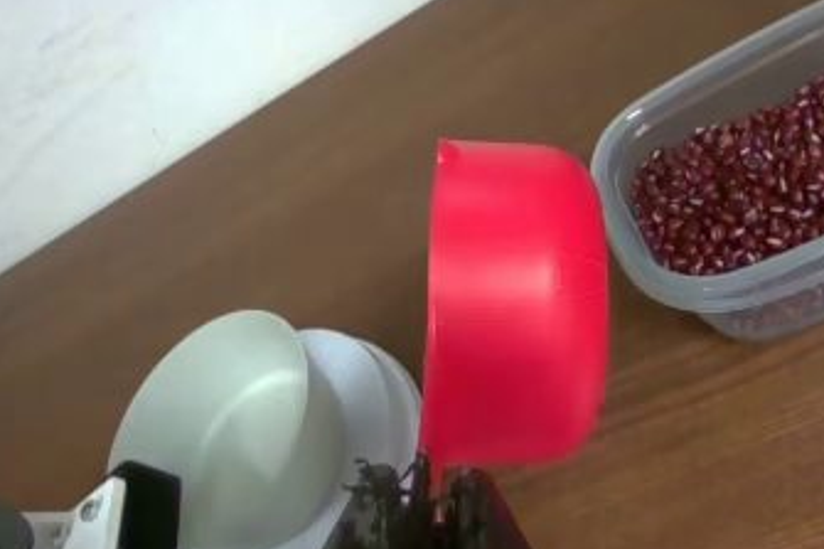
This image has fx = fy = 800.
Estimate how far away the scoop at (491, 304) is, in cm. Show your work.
Actual span ≈ 2.1 cm
Edge pixels: (429, 302), (606, 310)
Span in the image = √((606 − 429)² + (310 − 302)²) = 177 px
Distance = focal length × actual span / span in the image = 800 × 2.1 / 177 = 9.5 cm
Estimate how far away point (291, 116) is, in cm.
67.0
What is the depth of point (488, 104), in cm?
54.4
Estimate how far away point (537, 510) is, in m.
0.35
